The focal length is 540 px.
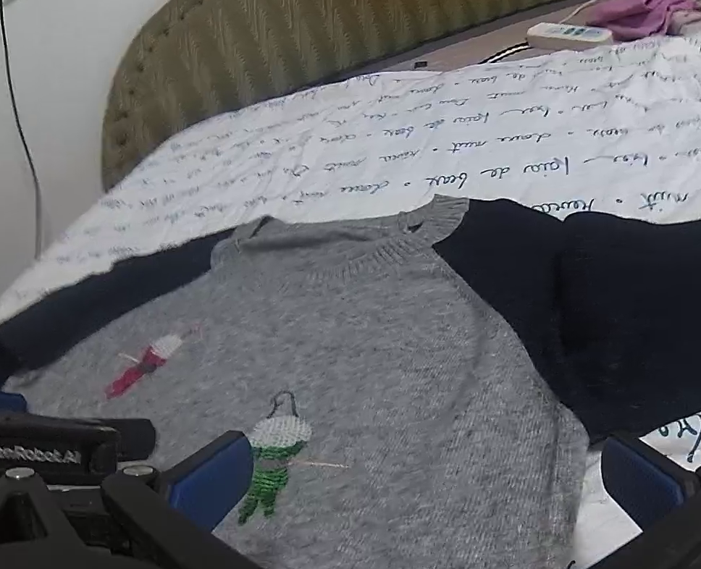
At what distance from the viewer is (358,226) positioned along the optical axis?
1.334 ft

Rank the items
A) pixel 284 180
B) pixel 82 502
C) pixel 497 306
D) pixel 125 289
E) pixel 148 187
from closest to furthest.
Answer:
pixel 82 502, pixel 497 306, pixel 125 289, pixel 284 180, pixel 148 187

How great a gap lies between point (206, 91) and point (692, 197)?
38.21 inches

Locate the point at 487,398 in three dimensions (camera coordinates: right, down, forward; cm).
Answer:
(5.6, 4.7, 21.4)

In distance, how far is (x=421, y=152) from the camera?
0.500 meters

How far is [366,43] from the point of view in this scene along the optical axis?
1.134 metres

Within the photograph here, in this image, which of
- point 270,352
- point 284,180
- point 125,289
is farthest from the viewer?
point 284,180

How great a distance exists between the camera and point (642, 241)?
0.815 feet

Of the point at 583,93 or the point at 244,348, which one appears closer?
the point at 244,348

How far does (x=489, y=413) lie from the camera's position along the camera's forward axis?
0.685 ft

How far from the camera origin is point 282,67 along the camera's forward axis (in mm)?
1082

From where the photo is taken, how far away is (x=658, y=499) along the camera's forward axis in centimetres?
8.6

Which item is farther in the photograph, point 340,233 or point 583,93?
point 583,93

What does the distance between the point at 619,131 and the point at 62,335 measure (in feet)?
1.659

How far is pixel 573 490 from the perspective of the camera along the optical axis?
0.168 metres

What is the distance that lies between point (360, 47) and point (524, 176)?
87.1 cm

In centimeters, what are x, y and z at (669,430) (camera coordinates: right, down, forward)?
(12.2, 5.6, 17.7)

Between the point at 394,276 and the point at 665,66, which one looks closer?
the point at 394,276

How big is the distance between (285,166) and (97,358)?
1.002 feet

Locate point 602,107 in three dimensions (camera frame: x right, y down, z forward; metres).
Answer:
(0.235, -0.174, 0.457)

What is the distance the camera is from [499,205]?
0.356 m

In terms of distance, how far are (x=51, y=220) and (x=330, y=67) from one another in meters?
0.680

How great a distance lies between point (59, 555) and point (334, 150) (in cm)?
55.4
